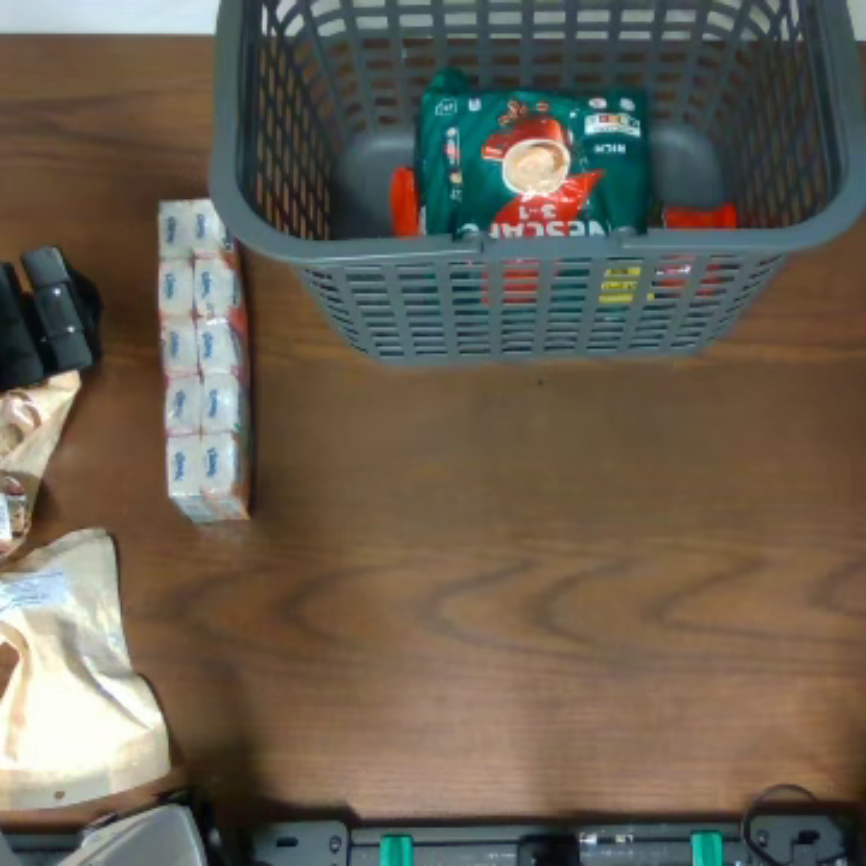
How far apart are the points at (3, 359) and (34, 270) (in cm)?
5.2
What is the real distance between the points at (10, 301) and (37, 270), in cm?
3.0
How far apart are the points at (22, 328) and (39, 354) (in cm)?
1.6
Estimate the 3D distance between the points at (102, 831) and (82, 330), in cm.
30.9
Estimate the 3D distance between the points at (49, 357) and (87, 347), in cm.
2.0
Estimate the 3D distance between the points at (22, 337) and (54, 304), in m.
0.027
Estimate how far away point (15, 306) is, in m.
0.566
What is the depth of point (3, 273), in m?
0.562
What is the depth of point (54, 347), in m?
0.592
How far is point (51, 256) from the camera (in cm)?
58.7
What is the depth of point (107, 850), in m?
0.584
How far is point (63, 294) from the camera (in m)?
0.586
